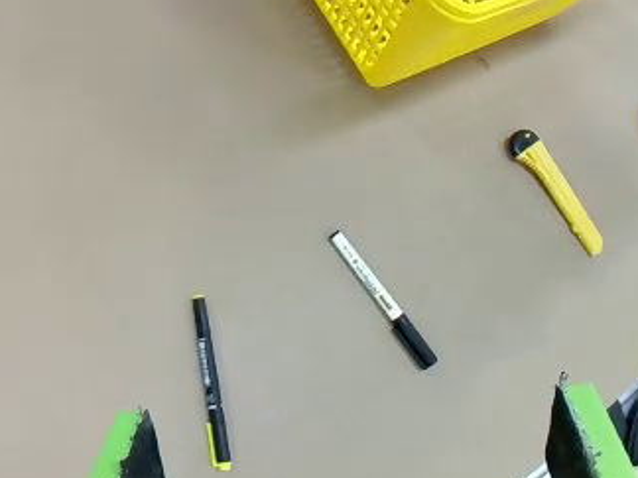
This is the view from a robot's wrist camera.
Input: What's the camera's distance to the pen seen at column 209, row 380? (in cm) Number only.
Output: 52.3
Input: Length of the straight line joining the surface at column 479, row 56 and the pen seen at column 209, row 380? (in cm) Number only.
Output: 42.2
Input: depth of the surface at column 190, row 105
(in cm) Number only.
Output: 58.8
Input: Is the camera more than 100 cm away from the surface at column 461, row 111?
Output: Nope
